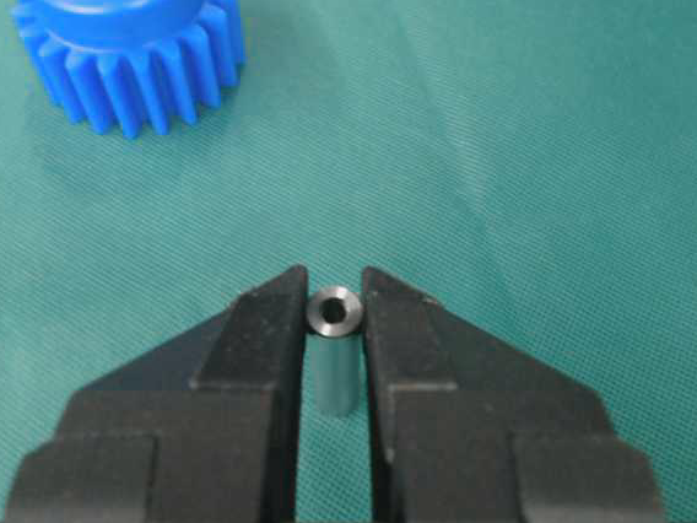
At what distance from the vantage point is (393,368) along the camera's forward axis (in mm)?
108

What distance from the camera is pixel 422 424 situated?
9.2cm

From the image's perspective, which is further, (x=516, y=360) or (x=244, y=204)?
(x=244, y=204)

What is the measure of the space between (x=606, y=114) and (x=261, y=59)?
0.357ft

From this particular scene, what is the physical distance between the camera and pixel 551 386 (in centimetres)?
9.8

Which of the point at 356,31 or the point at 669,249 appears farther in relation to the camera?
the point at 356,31

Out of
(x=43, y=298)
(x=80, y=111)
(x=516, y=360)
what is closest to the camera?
(x=516, y=360)

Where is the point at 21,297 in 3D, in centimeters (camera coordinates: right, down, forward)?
(-8.8, 1.0, 21.4)

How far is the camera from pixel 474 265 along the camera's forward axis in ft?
0.715

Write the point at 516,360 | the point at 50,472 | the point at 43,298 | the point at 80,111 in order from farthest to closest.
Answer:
the point at 80,111 → the point at 43,298 → the point at 516,360 → the point at 50,472

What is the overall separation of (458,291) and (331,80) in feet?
0.270

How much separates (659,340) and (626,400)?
20 mm

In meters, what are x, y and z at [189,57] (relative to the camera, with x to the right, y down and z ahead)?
(-0.045, -0.058, 0.226)

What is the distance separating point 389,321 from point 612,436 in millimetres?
44

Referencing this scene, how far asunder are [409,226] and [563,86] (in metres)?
0.071

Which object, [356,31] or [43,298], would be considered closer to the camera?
[43,298]

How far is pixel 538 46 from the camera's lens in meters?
0.258

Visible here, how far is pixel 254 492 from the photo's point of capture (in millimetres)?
82

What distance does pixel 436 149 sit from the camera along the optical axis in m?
0.238

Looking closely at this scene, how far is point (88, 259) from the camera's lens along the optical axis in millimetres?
220

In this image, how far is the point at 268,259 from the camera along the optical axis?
22.0 cm

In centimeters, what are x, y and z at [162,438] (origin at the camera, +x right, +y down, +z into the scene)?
(-2.0, 1.9, 8.4)

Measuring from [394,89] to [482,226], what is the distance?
2.20 inches
